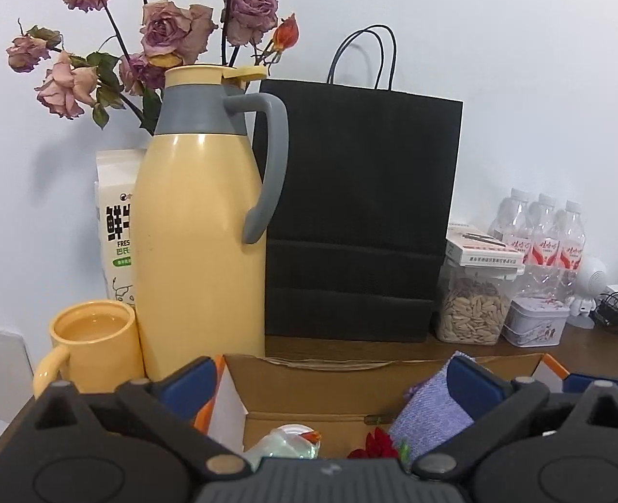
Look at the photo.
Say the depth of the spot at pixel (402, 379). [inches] about 12.1 inches
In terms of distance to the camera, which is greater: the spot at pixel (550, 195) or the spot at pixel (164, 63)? the spot at pixel (550, 195)
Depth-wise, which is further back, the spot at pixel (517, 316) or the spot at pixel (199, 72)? the spot at pixel (517, 316)
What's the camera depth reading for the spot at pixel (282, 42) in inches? about 11.2 inches
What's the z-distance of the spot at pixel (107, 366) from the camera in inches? about 11.4 inches
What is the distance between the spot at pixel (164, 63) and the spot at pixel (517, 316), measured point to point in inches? about 21.9 inches
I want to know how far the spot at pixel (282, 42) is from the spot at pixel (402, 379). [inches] about 12.7 inches
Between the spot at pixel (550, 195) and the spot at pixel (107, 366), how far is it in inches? about 27.7 inches
